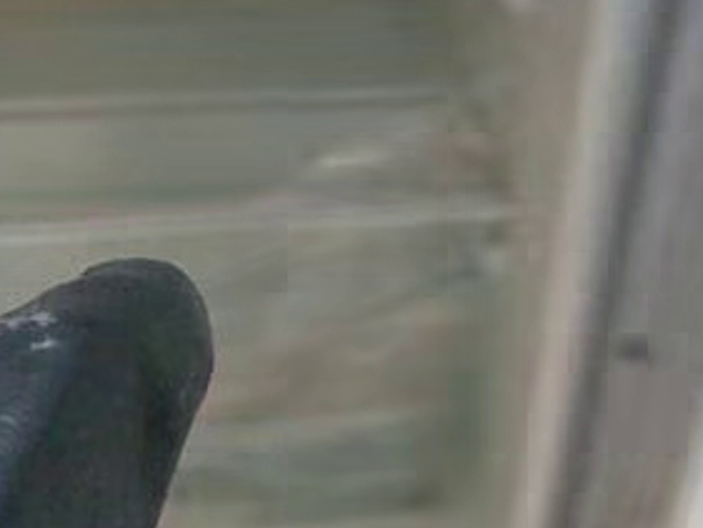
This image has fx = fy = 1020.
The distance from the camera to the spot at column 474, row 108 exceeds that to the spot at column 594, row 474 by 0.09 m.
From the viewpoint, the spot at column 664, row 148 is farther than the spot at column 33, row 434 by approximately 0.22 m.
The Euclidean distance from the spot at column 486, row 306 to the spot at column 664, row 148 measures 0.21 m.
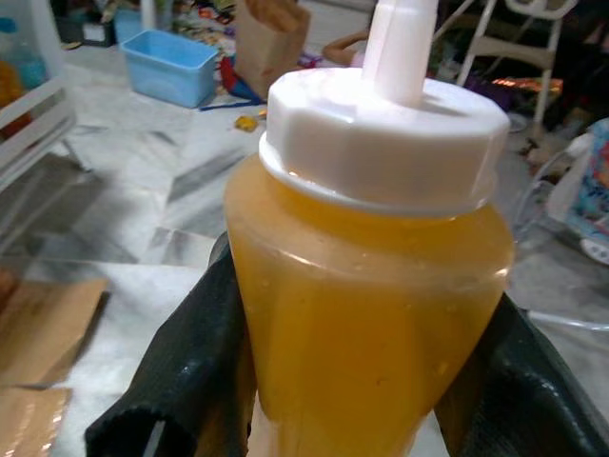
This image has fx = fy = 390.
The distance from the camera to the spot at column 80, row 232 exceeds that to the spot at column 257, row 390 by 0.92 m.
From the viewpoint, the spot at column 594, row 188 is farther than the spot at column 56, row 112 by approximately 0.48 m.
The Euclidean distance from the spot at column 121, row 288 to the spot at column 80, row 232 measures 0.21 m.
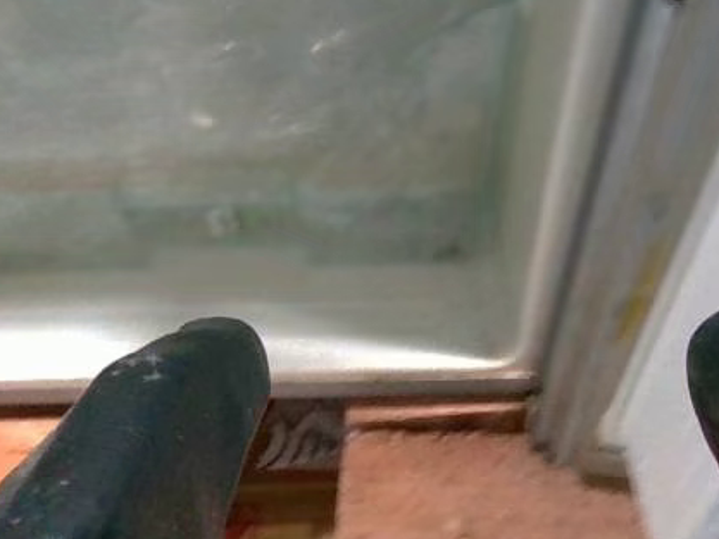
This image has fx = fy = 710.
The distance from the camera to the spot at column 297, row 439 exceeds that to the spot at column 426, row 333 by 0.21 m.
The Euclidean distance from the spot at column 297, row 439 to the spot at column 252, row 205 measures 0.27 m.
